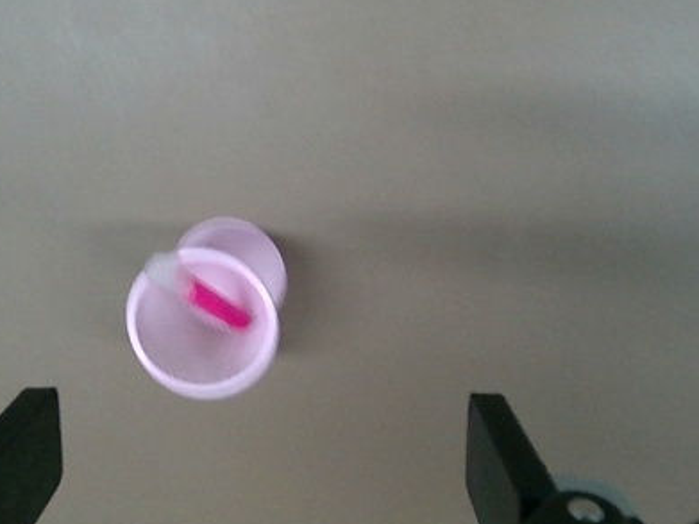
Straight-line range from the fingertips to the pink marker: 24.6 cm.
